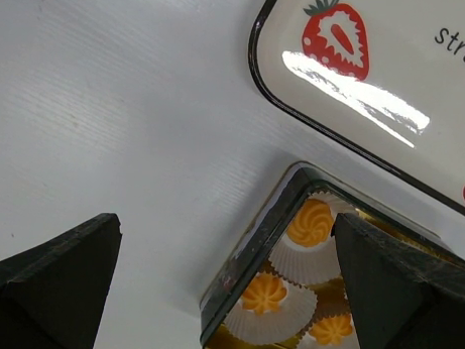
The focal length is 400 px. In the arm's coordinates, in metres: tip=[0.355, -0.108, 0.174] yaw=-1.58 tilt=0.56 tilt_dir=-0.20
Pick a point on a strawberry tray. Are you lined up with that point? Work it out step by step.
Strawberry tray: at (413, 45)
Where the gripper would land: (209, 129)
Error right in the picture ≈ 0.151 m
Error up in the picture ≈ 0.058 m
Picture right, in the arm's axes = (cos(yaw), sin(yaw)) = (cos(-1.58), sin(-1.58)) = (-0.009, -1.000)
Picture up, in the arm's axes = (-sin(yaw), cos(yaw)) = (1.000, -0.009)
Move = error right × picture right + error up × picture up = 0.151 × (-0.009, -1.000) + 0.058 × (1.000, -0.009) = (0.057, -0.152) m
Target = tip + move = (0.355, -0.108) + (0.057, -0.152) = (0.412, -0.260) m
Distance to move = √(0.057² + (-0.152)²) = 0.162 m
Lined up (within 0.02 m)? 0.162 ≥ 0.02, so no
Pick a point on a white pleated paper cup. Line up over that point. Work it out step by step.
White pleated paper cup: at (271, 328)
Where the gripper would land: (209, 129)
Error right in the picture ≈ 0.048 m
Error up in the picture ≈ -0.179 m
Picture right, in the arm's axes = (cos(yaw), sin(yaw)) = (cos(-1.58), sin(-1.58)) = (-0.009, -1.000)
Picture up, in the arm's axes = (-sin(yaw), cos(yaw)) = (1.000, -0.009)
Move = error right × picture right + error up × picture up = 0.048 × (-0.009, -1.000) + (-0.179) × (1.000, -0.009) = (-0.179, -0.046) m
Target = tip + move = (0.355, -0.108) + (-0.179, -0.046) = (0.176, -0.154) m
Distance to move = √((-0.179)² + (-0.046)²) = 0.185 m
Lined up before the move (within 0.02 m)? 0.185 ≥ 0.02, so no
